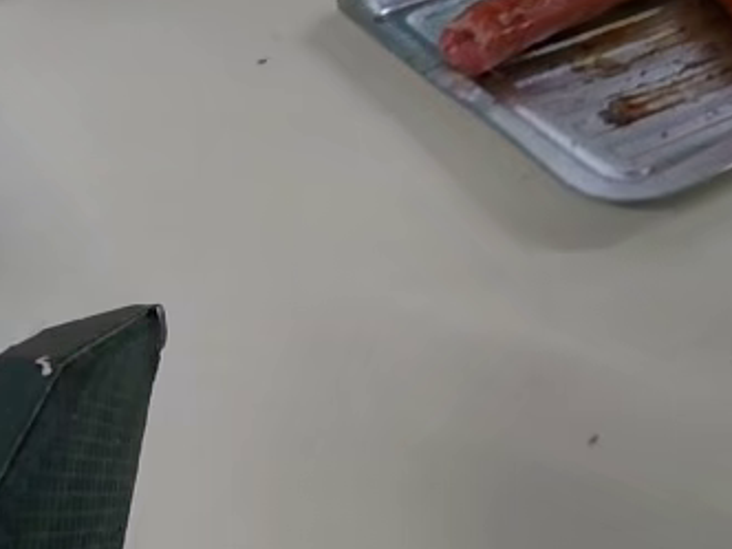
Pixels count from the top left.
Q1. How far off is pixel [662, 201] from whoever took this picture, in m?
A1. Approximately 0.19 m

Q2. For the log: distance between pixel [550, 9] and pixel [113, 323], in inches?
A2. Approximately 7 in

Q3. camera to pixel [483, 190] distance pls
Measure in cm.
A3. Approximately 20 cm

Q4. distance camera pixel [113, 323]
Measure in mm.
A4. Approximately 92 mm

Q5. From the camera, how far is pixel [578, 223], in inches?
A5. Approximately 7 in

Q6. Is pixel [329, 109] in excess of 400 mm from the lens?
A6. No

